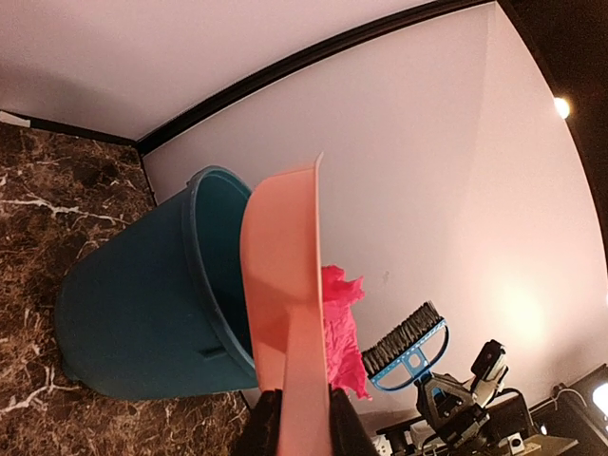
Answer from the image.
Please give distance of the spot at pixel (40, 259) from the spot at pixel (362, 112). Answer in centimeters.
64 cm

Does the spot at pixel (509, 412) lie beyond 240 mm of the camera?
yep

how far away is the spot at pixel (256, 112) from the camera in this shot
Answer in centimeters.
69 cm

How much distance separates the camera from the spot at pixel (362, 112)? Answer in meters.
0.65 m

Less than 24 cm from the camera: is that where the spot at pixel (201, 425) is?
nope

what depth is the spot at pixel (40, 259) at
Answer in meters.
0.34 m

